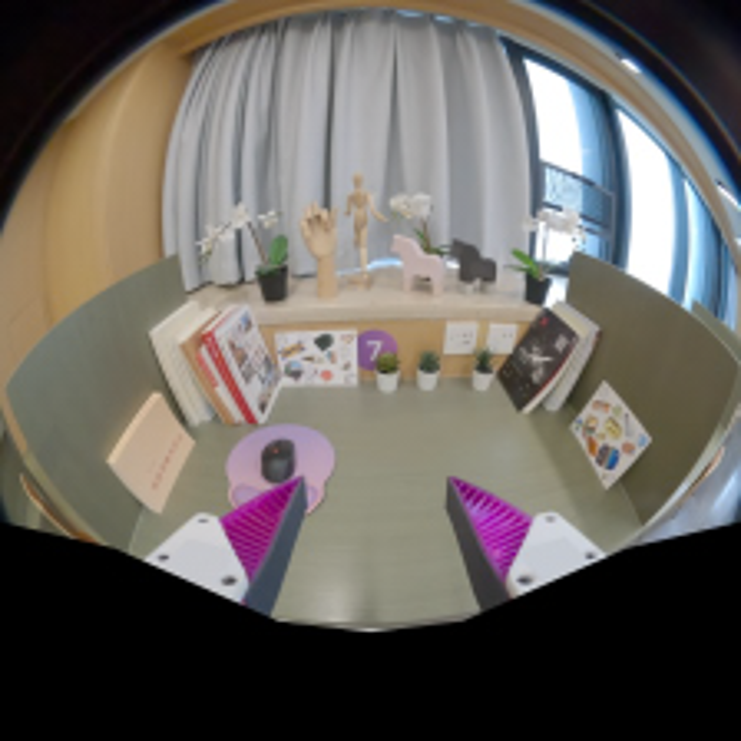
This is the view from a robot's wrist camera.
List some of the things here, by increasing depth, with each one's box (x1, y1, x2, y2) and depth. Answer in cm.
beige notebook: [106, 394, 195, 513], 44.5 cm
black computer mouse: [261, 440, 294, 483], 51.1 cm
book: [543, 301, 602, 410], 52.7 cm
purple mouse pad: [225, 423, 334, 513], 54.2 cm
book: [212, 304, 281, 423], 59.6 cm
book: [496, 308, 579, 414], 62.4 cm
wooden hand model: [301, 205, 337, 298], 63.6 cm
small potted plant: [506, 248, 552, 304], 68.1 cm
white orchid plant: [195, 202, 288, 275], 68.9 cm
wooden mannequin figure: [344, 172, 387, 288], 69.5 cm
white orchid plant: [390, 192, 443, 255], 69.6 cm
pink horse figurine: [390, 235, 447, 294], 70.7 cm
small potted plant: [473, 347, 493, 390], 70.7 cm
black horse figurine: [450, 241, 496, 284], 71.4 cm
small potted plant: [374, 354, 400, 394], 71.9 cm
white wall socket: [443, 321, 480, 354], 72.1 cm
white wall socket: [486, 324, 516, 354], 72.3 cm
small potted plant: [417, 351, 440, 390], 73.2 cm
sticker sheet: [275, 331, 357, 387], 74.1 cm

